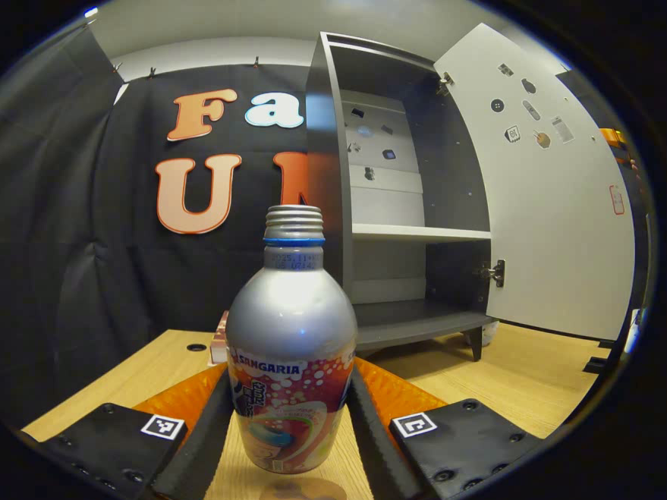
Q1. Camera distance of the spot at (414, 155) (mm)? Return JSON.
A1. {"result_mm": 752}

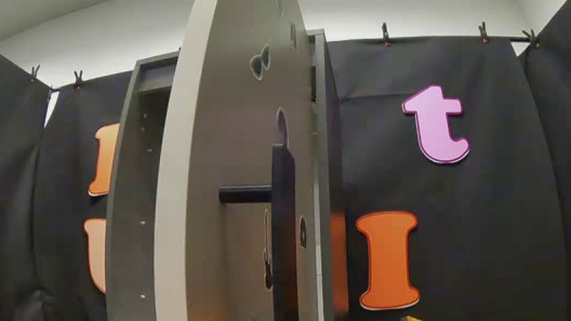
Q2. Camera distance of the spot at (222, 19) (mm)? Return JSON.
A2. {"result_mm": 180}

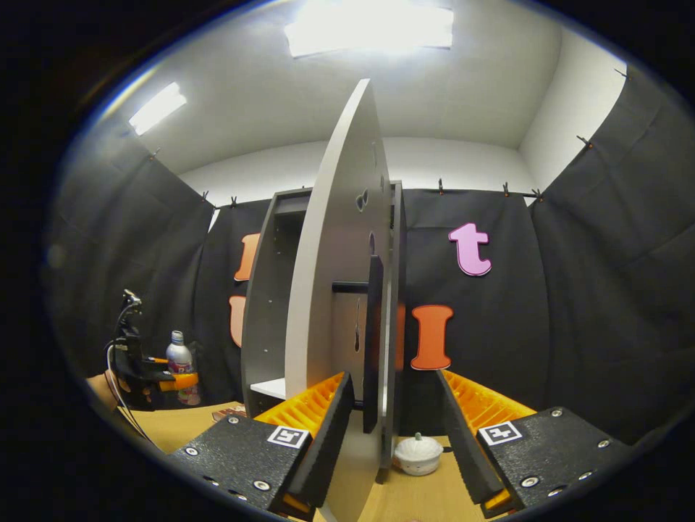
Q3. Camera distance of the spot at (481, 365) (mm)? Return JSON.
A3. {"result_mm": 710}

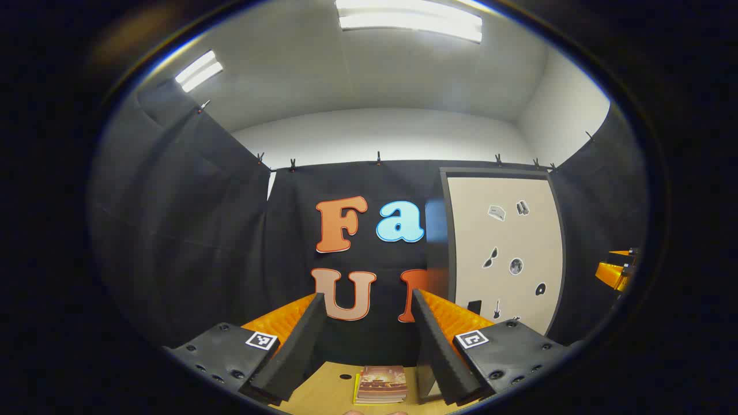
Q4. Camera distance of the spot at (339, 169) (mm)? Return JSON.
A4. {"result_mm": 1212}

